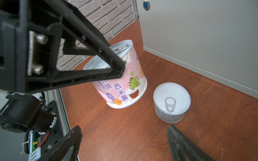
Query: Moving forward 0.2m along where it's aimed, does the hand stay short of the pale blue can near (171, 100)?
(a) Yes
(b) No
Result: (b) No
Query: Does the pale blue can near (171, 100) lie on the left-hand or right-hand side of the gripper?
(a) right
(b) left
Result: (a) right
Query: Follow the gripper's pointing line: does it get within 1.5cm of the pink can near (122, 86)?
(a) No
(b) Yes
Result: (a) No
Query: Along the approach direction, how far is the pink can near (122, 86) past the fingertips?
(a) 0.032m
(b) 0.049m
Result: (a) 0.032m
